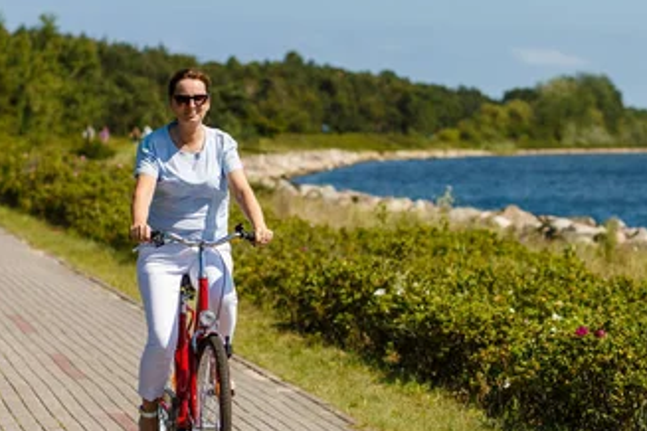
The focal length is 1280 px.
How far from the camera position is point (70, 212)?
23.7 meters

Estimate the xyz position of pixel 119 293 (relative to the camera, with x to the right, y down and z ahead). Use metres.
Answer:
(-2.42, 0.93, 15.35)

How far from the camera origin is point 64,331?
40.8ft

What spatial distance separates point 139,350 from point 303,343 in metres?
1.50

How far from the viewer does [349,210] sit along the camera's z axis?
1069 inches

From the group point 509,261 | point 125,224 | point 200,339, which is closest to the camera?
point 200,339

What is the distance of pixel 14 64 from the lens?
67477 millimetres

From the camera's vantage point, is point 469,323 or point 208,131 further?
point 469,323

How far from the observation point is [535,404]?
341 inches

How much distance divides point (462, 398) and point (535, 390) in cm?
101

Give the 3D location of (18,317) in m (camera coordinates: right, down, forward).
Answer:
(-3.11, 1.04, 13.26)

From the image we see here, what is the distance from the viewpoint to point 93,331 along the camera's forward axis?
41.0ft

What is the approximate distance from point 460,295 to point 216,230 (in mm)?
4356

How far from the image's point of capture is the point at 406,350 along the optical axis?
10.6 m

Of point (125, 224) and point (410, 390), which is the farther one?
point (125, 224)

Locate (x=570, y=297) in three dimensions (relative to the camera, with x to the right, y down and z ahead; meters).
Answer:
(2.00, 0.67, 10.23)

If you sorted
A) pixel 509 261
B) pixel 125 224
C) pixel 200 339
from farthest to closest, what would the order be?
pixel 125 224 → pixel 509 261 → pixel 200 339

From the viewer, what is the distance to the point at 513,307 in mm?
10149

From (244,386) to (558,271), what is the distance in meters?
3.61

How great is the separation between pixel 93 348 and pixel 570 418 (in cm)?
486

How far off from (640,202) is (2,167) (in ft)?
115

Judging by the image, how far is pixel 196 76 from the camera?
6508 millimetres

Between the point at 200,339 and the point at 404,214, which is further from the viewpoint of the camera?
the point at 404,214
